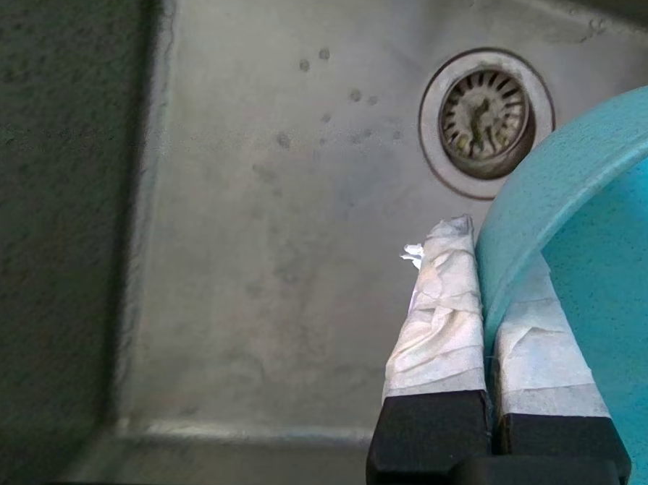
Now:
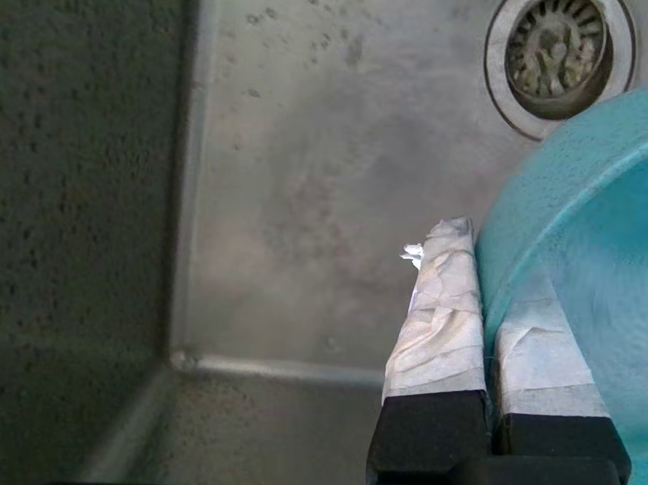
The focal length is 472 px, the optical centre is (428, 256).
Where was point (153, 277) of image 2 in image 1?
[98, 341]
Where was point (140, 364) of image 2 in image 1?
[81, 432]
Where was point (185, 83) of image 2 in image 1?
[136, 155]
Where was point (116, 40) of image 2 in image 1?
[68, 119]
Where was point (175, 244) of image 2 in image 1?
[122, 308]
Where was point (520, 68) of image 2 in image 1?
[453, 134]
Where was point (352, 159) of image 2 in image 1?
[299, 221]
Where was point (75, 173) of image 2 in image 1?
[21, 239]
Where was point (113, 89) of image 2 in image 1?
[63, 162]
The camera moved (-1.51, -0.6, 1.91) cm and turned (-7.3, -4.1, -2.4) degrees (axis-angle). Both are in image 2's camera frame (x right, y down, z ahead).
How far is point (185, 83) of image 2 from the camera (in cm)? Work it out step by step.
Same point in image 1: (136, 155)
Lens distortion: small
With the camera's turn undone = (136, 155) rotated by (7.3, 4.1, 2.4) degrees = (177, 84)
Disparity in x = 177 − 185 = -8 px, too small to triangulate
Depth ≈ 27.8 cm
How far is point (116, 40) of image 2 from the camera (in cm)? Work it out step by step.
Same point in image 1: (68, 119)
Lens distortion: small
With the camera's turn undone = (68, 119) rotated by (7.3, 4.1, 2.4) degrees = (111, 45)
Disparity in x = 111 − 116 = -5 px, too small to triangulate
Depth ≈ 19.0 cm
